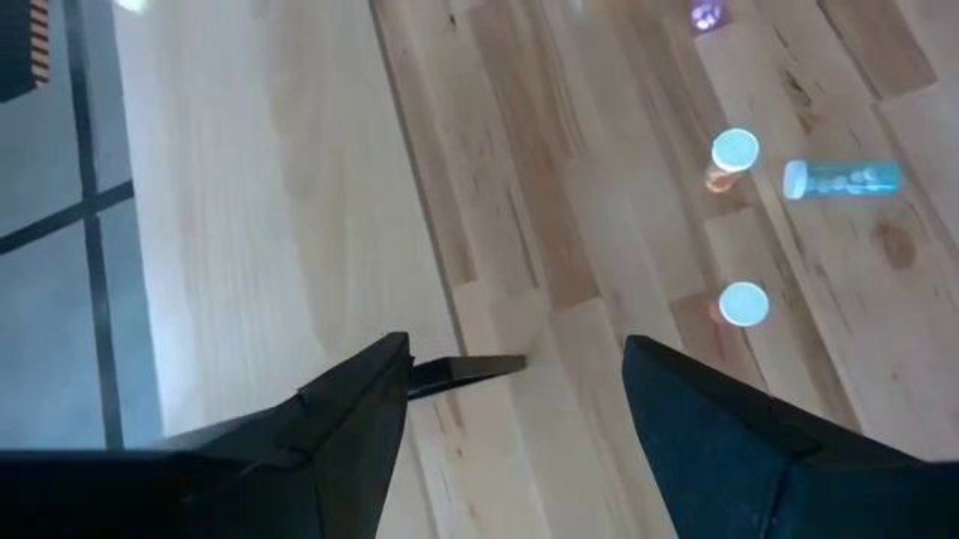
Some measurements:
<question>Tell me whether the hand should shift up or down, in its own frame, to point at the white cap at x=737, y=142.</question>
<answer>up</answer>
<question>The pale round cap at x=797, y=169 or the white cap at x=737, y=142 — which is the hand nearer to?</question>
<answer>white cap</answer>
